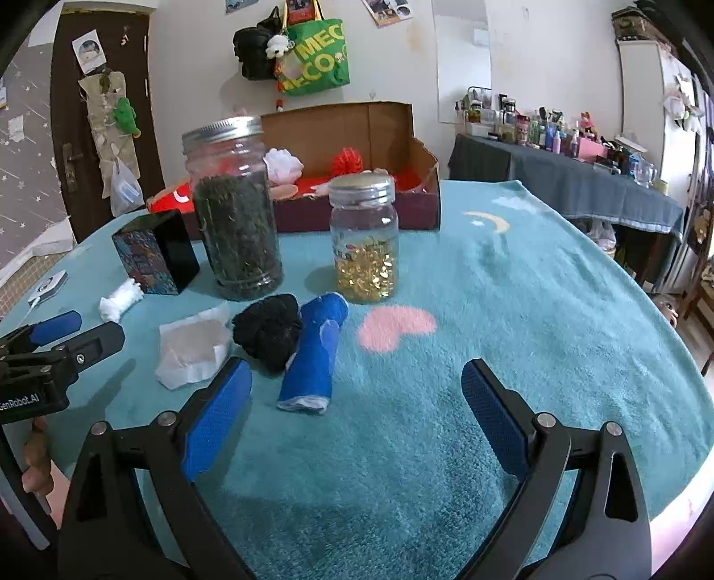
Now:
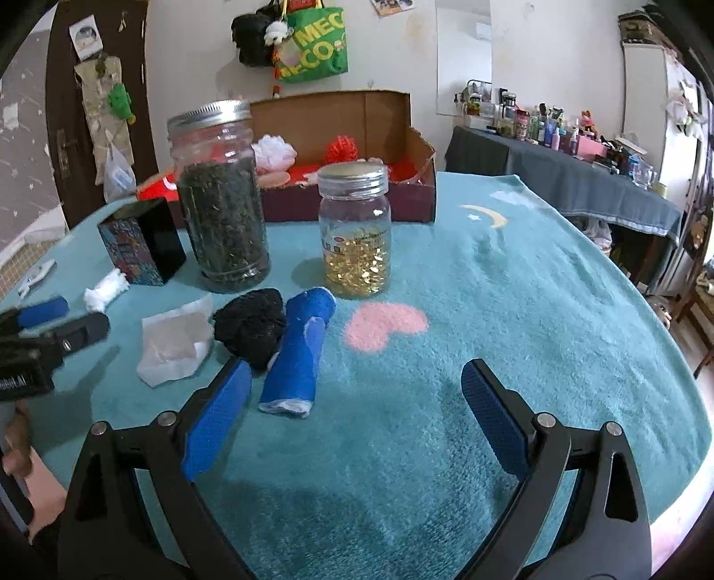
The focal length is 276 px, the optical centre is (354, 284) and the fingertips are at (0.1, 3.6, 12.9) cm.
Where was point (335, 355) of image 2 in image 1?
[349, 355]
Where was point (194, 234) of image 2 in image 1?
[210, 243]
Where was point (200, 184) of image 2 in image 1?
[216, 196]
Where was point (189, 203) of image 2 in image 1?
[205, 214]
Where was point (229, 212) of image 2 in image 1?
[244, 222]
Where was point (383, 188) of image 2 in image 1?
[390, 197]
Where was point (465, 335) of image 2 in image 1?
[471, 335]
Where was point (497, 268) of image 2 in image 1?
[501, 271]
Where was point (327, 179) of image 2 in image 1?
[337, 190]
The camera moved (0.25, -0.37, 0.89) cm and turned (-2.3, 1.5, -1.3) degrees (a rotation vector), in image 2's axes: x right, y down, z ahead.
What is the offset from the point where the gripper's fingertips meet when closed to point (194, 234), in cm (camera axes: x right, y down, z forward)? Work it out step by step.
Match in image 1: (210, 243)
Lens distortion: too large to triangulate
Estimated depth ≈ 15.9 cm
Right of the camera ≈ -10.7 cm
Down from the camera ≈ -3.4 cm
From the fingertips = (right, down, depth) - fingertips = (-10.7, -3.4, 15.9) - (0.1, 3.6, 12.9) = (-10.8, -7.0, 3.0) cm
Between the fingers? no
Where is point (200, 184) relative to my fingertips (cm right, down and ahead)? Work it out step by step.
Match in image 1: (216, 196)
Lens distortion: too large to triangulate
Estimated depth ≈ 13.9 cm
Right of the camera ≈ -9.2 cm
Down from the camera ≈ -6.0 cm
From the fingertips = (right, down, depth) - fingertips = (-9.2, -6.0, 13.9) - (0.1, 3.6, 12.9) = (-9.3, -9.6, 1.0) cm
Between the fingers? no
